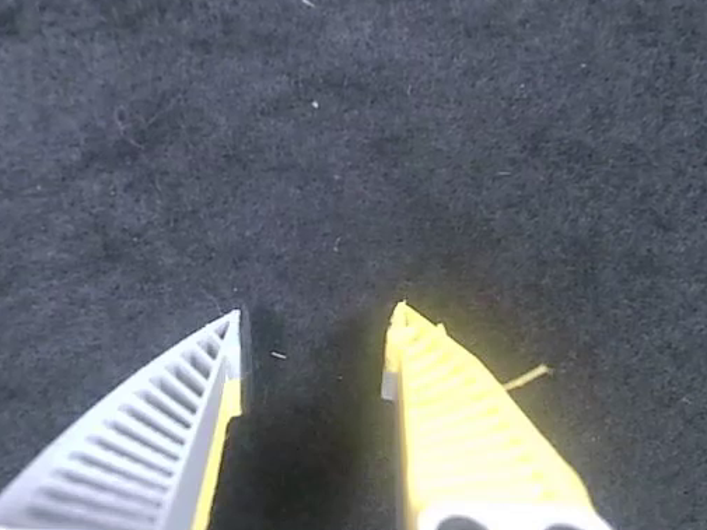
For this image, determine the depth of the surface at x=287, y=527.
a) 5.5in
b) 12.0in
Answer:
a)
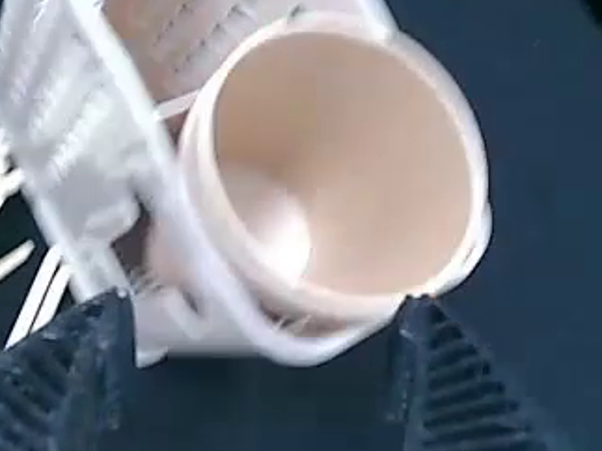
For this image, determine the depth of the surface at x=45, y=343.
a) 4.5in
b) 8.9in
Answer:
a)
